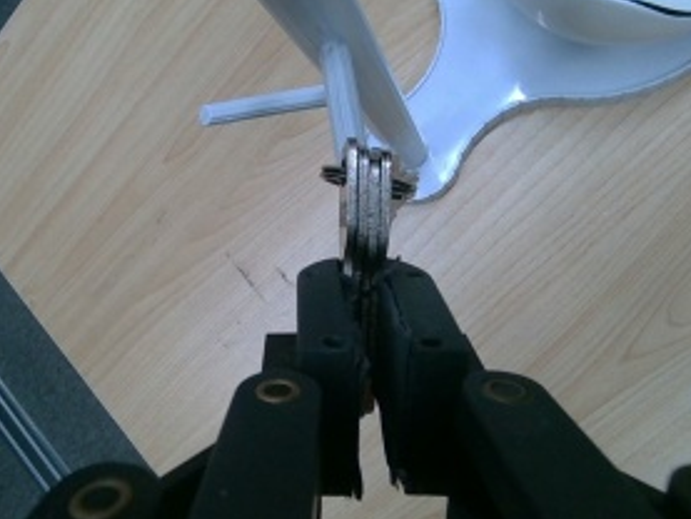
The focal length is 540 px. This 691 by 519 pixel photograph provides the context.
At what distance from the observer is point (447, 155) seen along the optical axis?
0.313 metres

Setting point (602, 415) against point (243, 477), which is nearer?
point (243, 477)

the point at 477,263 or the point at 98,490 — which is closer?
the point at 98,490

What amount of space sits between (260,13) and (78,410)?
102.9 centimetres

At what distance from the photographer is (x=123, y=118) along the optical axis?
379 mm

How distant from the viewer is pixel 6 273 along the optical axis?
404mm

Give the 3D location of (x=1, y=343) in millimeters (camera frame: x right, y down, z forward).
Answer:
(-776, 188, 1155)

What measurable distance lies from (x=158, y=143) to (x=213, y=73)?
0.061 m

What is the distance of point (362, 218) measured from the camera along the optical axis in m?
0.102

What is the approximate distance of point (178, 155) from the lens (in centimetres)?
36.8

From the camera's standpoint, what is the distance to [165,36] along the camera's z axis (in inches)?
14.63

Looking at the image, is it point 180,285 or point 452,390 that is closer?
point 452,390

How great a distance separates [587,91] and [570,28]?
0.165ft

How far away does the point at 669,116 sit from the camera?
30.0 cm

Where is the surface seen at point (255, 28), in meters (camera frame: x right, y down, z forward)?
(-0.060, -0.152, 0.356)

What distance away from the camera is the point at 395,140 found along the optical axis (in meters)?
0.261

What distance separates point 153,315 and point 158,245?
0.049m

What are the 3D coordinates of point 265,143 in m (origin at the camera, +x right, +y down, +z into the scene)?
(-0.053, -0.076, 0.353)

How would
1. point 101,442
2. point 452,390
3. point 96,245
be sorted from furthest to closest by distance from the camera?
point 101,442, point 96,245, point 452,390

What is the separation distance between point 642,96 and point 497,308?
13.6 centimetres

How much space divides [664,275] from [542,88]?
0.119 meters

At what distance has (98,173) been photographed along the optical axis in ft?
1.258

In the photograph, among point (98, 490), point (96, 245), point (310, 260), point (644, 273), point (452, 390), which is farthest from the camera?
point (96, 245)
